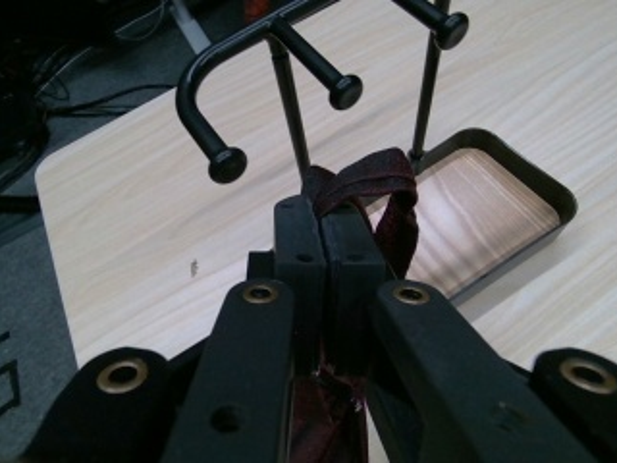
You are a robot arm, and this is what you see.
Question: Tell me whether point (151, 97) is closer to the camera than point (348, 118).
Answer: No.

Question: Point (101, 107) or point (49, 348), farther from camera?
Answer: Point (101, 107).

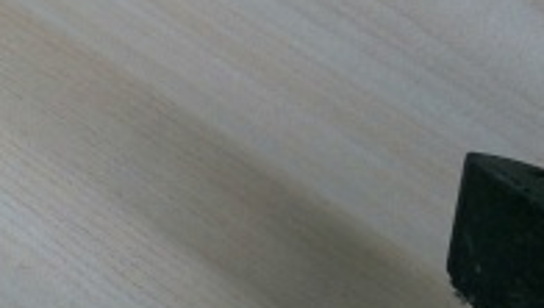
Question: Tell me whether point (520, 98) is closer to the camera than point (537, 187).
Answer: No.

